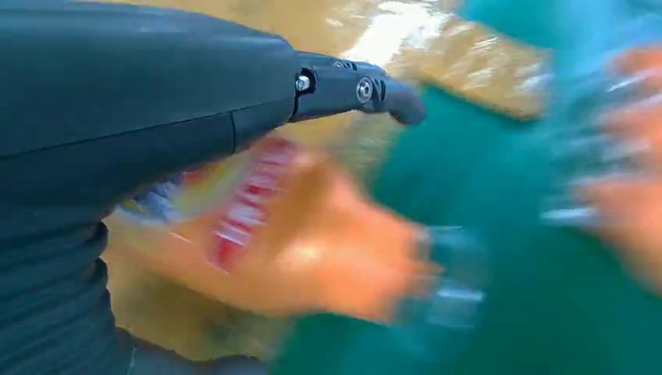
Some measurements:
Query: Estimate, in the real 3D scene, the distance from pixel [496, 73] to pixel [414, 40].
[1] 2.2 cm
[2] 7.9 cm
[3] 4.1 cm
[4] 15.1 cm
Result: 2
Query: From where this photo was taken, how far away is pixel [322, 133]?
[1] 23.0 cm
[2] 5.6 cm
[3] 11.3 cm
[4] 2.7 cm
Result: 1
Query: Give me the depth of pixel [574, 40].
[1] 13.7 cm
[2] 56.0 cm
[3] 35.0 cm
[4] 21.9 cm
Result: 3
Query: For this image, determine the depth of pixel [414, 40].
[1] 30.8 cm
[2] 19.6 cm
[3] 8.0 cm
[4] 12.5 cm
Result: 1
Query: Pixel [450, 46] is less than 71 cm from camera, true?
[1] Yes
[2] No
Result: 1
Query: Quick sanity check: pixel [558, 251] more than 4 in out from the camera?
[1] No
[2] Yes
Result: 2
